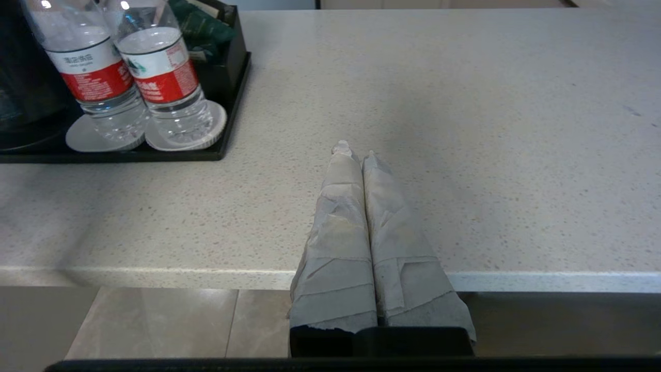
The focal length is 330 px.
Input: Looking at this photo, what's the depth of the spot at (118, 181) in centimetres?
Output: 33.3 centimeters
Input: Is the spot at (103, 103) in excess of 90 centimeters from the lens? Answer yes or no.
Output: no
Input: What's the depth of the spot at (561, 221) in this frame in centimetres?
Output: 30.6 centimeters
Input: How far does the spot at (193, 200) lie from the point of view of this shot in centimetres?
Output: 31.8 centimeters
Input: Which of the spot at (295, 174) and the spot at (120, 243) is the camera farther from?
Output: the spot at (295, 174)
